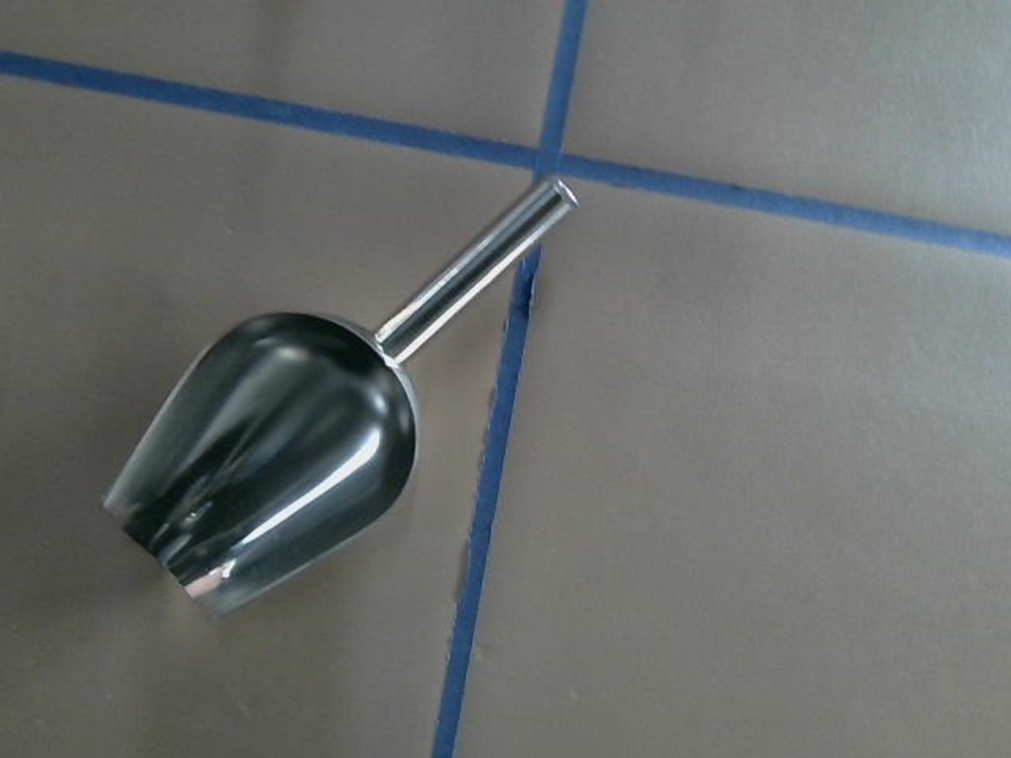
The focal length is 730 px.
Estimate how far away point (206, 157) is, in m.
0.323
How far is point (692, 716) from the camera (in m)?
0.349
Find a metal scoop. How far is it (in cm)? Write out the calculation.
Position in the image: (278, 449)
Endpoints: (154, 554), (569, 191)
Apparent span = sqrt((569 - 154)**2 + (554 - 191)**2) = 551 px
Physical span ~ 23.4 cm
Distance = focal length * physical span / apparent span = 730 * 23.4 / 551 = 31.0 cm
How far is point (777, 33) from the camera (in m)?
0.332
